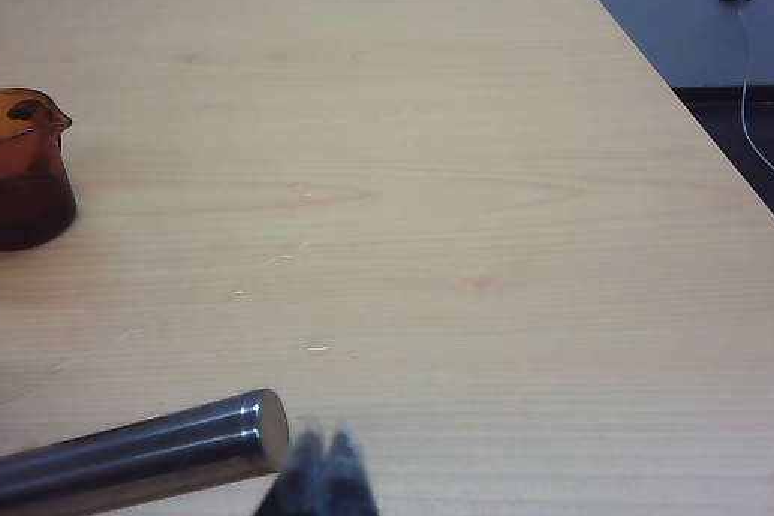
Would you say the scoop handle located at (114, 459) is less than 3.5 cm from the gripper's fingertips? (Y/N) N
